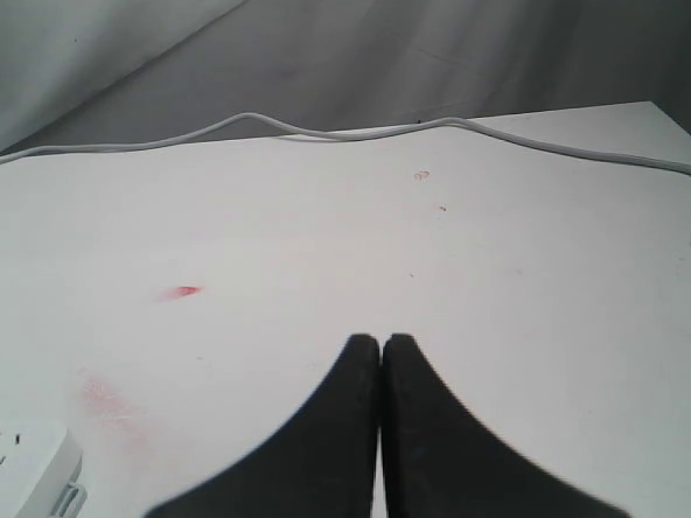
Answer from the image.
sideways and vertical correction to aim the gripper at the power strip near (42, 498)? Roughly is fine. left by 161 millimetres / down by 142 millimetres
how far in front of the tool tip is the power strip near (42, 498), along the approach
Roughly is fine. approx. 123 millimetres
